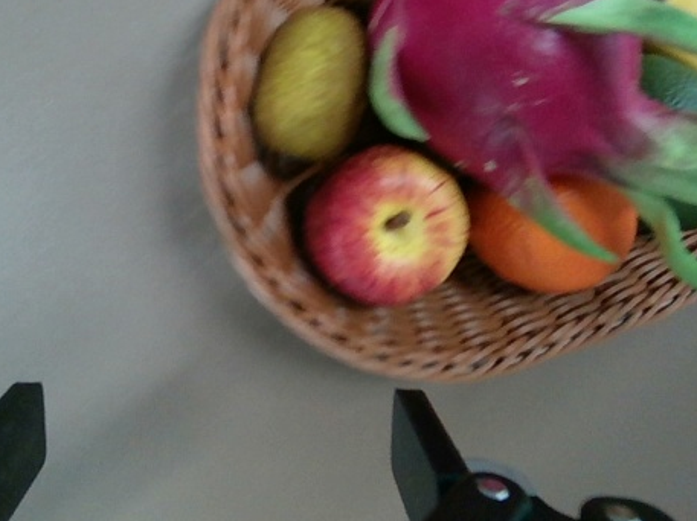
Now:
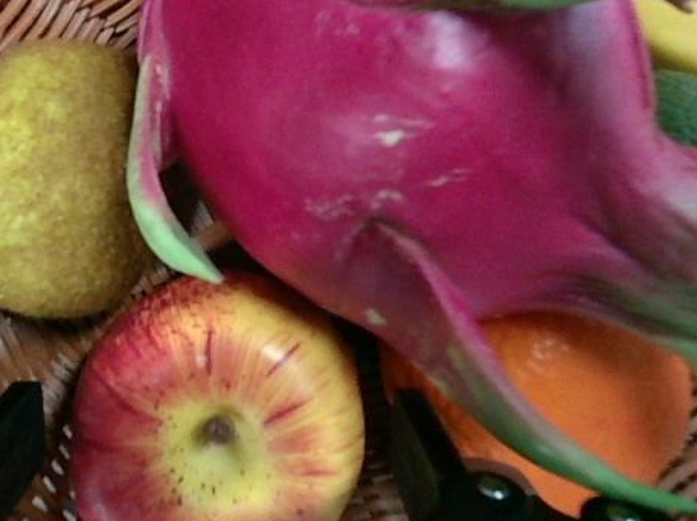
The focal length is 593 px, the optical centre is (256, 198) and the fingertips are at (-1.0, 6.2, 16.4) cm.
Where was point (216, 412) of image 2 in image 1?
[402, 210]
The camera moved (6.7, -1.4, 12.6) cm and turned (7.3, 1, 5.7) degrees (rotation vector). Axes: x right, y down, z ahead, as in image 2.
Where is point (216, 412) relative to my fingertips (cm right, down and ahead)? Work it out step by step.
In image 1: (402, 210)
Lens distortion: small
Corrected for the turn = (402, 210) rotated by (-7.3, -1, -5.7) degrees = (397, 272)
Shift in x = 397 - 216 = 181 px
Pixels from centre = 397 - 256 = 141 px
Depth = (focal length · move right - pixels from centre · move ahead) / shift = (593 · 6.7 - 141 · 12.6) / 181 = (3973.1 - 1776.6) / 181 = 2196.5 / 181 = 12.1 cm
Right of the camera = (x - centre x) · depth / focal length = (216 - 256) · 12.1 / 593 = -0.8 cm
Down from the camera = (y - centre y) · depth / focal length = (412 - 198) · 12.1 / 593 = 4.4 cm
Offset = (right, down, depth) - fingertips = (-0.8, 4.4, 12.1) - (-1.0, 6.2, 16.4) = (0.2, -1.8, -4.3) cm
Between the fingers? no
